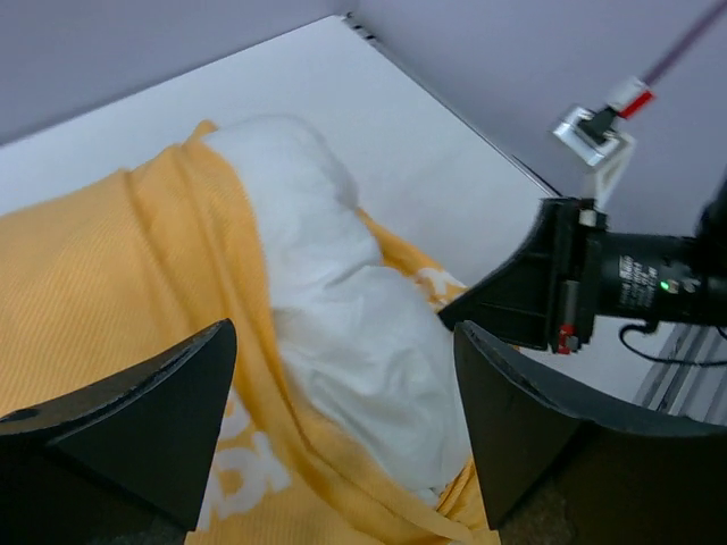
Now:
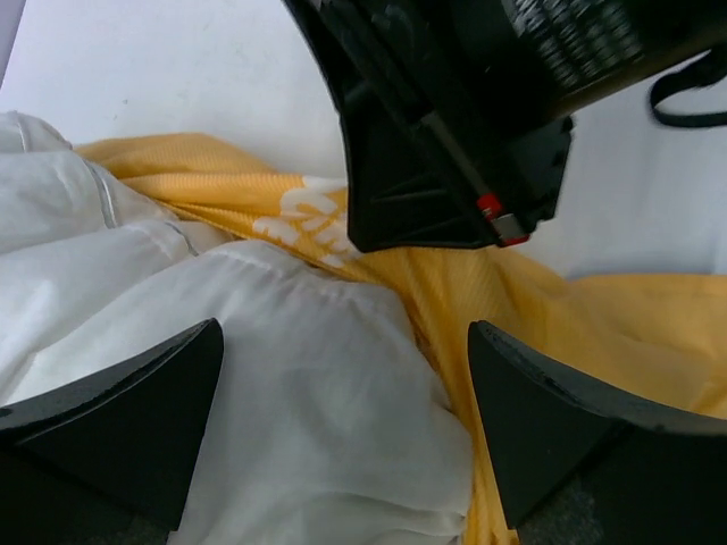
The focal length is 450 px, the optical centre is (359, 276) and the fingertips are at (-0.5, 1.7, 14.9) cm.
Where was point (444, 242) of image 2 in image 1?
[514, 340]
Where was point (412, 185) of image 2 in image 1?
[521, 306]
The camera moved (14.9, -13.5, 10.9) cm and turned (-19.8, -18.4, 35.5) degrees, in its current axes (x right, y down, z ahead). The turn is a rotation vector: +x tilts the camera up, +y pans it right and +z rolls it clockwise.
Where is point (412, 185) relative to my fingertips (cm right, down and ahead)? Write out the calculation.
Match in image 1: (521, 306)
Lens distortion: small
Without the rotation = (521, 306) rotated by (19.8, 18.4, -35.5) degrees = (655, -39)
Parallax in x = 655 - 412 = 243 px
Pixels from centre = 655 - 359 = 296 px
Depth = (focal length * move right - pixels from centre * move ahead) / parallax = (450 * 14.9 - 296 * 10.9) / 243 = (6705 - 3226.4) / 243 = 3478.6 / 243 = 14.3 cm
Right of the camera = (x - centre x) * depth / focal length = (412 - 359) * 14.3 / 450 = 1.7 cm
Down from the camera = (y - centre y) * depth / focal length = (185 - 276) * 14.3 / 450 = -2.9 cm
From the fingertips = (right, down, depth) - fingertips = (1.7, -2.9, 14.3) - (-0.5, 1.7, 14.9) = (2.2, -4.6, -0.6) cm
Is that point where the fingertips would close? no
